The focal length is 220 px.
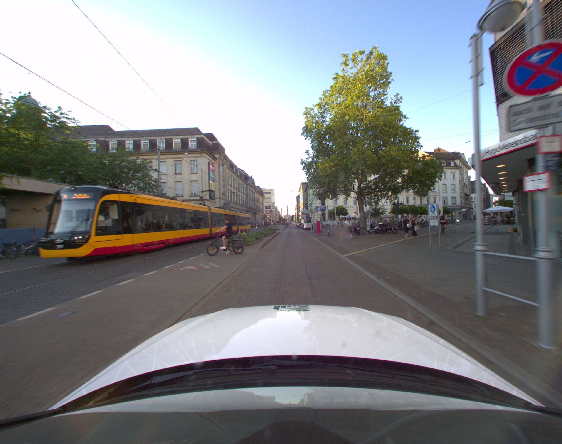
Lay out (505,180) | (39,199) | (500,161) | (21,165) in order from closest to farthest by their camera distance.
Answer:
(500,161) < (505,180) < (39,199) < (21,165)

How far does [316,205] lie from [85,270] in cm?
5708

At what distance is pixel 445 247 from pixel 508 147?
5.86 meters

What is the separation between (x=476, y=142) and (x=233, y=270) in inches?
264

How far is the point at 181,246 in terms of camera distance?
17205 mm

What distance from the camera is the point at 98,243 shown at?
972 centimetres

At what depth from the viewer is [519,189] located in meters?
2.61

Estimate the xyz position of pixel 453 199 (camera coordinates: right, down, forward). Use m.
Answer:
(52.37, -6.80, 65.02)

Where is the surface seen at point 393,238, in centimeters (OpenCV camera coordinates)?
(879, 124, 1684)

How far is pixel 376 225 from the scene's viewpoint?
25.2 meters

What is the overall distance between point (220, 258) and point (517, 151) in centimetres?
1055

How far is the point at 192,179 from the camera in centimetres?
4739

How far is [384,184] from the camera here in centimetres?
2727

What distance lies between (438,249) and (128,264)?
536 inches

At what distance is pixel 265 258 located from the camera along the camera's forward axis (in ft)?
32.0

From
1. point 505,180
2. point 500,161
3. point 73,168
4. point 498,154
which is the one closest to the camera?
point 498,154

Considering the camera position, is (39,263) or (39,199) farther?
(39,199)

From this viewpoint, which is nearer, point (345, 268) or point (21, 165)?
point (345, 268)

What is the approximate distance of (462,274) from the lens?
5508 millimetres

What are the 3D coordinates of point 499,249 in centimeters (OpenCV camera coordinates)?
(902, 110, 877)

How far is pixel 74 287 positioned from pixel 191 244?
12.3 m

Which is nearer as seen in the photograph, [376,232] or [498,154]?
[498,154]

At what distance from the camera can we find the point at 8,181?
13.6m
